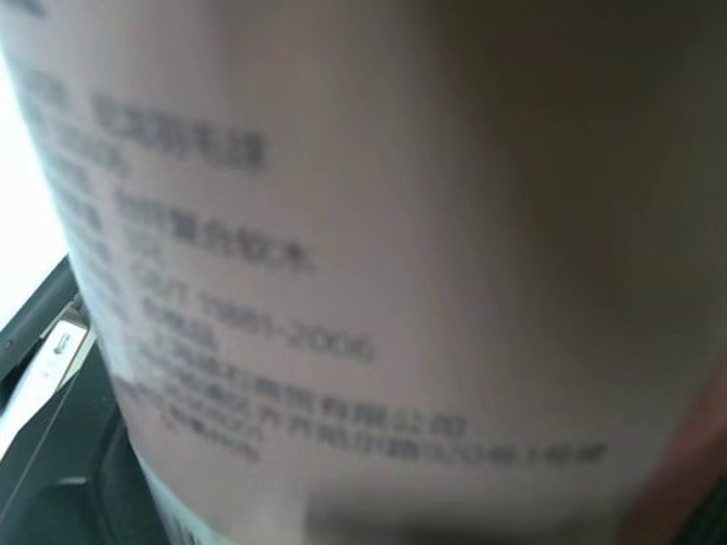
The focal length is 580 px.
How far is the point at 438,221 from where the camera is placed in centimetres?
4.1

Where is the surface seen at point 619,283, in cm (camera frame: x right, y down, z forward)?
(1.9, 0.1, 4.5)

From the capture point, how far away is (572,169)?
4.0cm

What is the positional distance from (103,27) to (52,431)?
1.68 inches

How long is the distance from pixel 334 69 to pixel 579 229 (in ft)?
0.067

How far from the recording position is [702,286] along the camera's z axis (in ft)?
0.151

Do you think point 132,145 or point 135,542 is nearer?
point 132,145

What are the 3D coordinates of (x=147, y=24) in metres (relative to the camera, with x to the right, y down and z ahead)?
(-0.014, -0.016, 0.035)

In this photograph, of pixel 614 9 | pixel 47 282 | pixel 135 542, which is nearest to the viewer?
pixel 614 9

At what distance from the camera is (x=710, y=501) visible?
6.3 centimetres

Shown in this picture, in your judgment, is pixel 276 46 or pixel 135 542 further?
pixel 135 542

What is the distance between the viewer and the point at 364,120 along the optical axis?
3.8 centimetres

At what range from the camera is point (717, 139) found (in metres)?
0.040

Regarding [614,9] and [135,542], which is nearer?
[614,9]

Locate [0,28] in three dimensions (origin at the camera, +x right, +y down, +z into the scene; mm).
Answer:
(-26, -17, 39)

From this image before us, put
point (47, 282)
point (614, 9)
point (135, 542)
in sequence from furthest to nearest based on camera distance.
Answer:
point (47, 282), point (135, 542), point (614, 9)

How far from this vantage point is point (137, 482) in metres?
0.060

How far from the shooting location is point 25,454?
5.6cm

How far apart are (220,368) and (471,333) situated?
0.069 ft

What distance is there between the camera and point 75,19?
0.036 meters

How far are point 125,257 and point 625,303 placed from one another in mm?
40

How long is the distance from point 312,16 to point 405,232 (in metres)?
0.015
